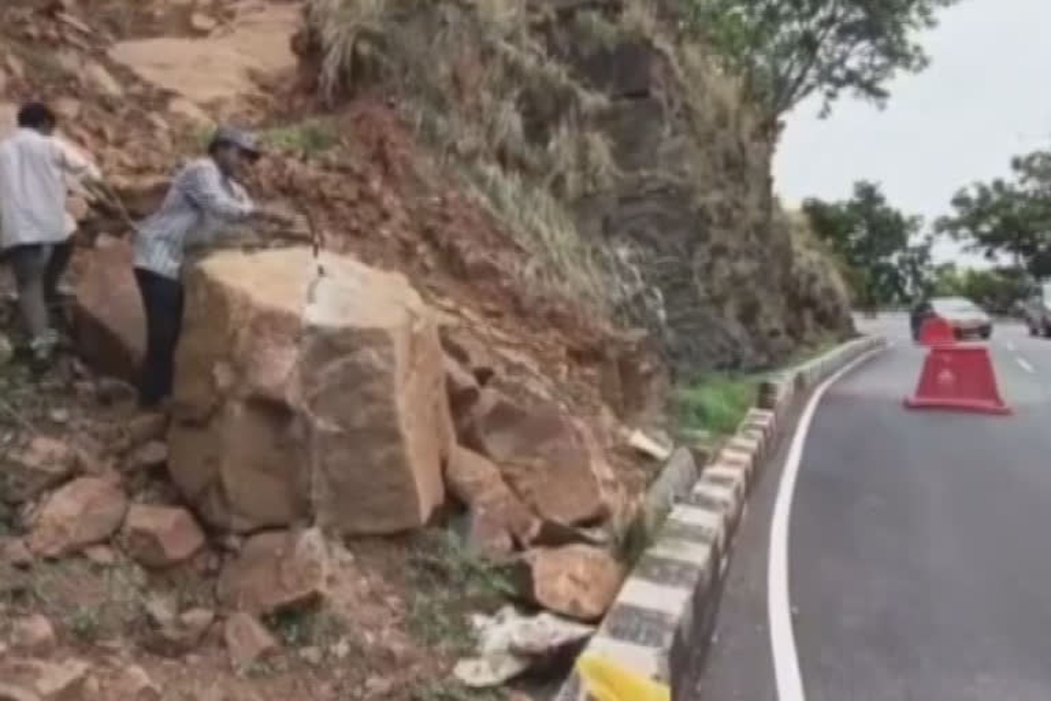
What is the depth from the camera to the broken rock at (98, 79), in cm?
889.8
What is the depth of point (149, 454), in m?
5.63
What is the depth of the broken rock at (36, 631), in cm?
444.9
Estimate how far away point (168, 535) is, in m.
5.16
